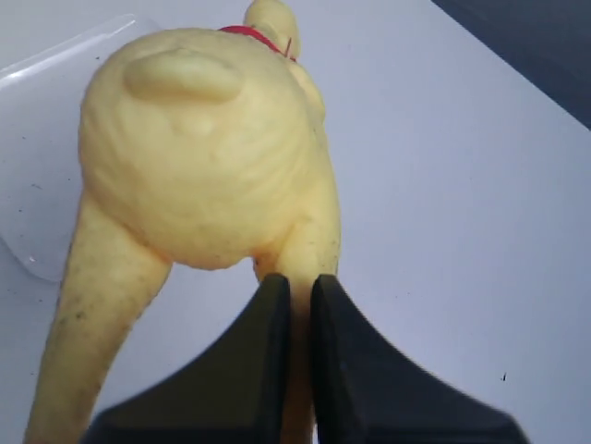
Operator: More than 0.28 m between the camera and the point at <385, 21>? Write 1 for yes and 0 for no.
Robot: 1
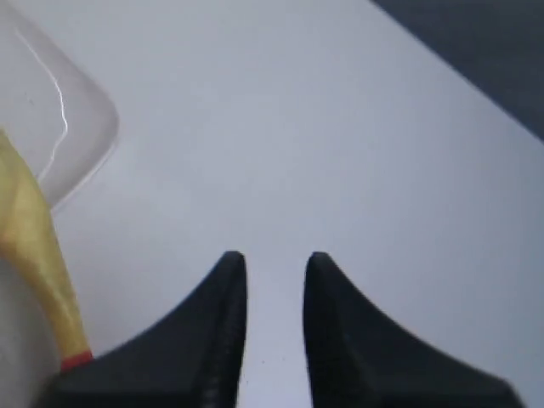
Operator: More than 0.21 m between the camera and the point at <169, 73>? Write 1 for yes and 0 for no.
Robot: 1
